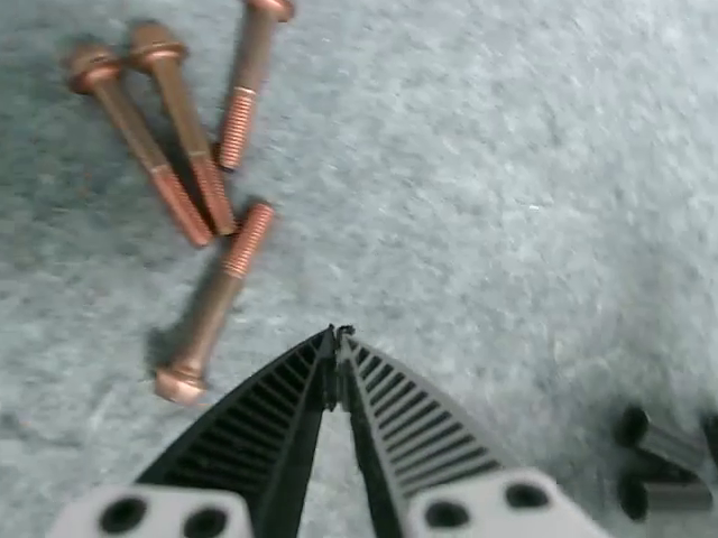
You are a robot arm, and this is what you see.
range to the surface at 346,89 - 0.205 m.
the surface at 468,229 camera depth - 0.213 m.
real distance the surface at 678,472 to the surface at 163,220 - 0.235 m.
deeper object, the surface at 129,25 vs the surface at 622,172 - The surface at 622,172.
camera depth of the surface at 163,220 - 0.179 m.
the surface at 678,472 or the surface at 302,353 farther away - The surface at 678,472.
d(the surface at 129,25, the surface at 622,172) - 0.220 m.
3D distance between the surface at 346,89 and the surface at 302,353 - 0.125 m.
